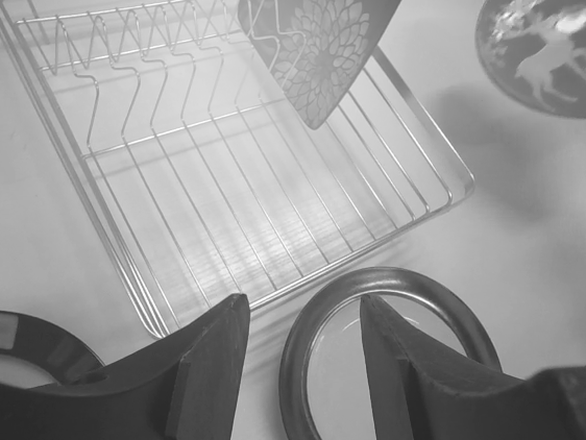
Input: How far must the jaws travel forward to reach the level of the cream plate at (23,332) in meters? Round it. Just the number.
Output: 0.07
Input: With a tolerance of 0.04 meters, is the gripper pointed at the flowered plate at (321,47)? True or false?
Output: false
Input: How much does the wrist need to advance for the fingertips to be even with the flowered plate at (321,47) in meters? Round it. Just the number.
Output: 0.34
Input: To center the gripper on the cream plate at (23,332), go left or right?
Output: left
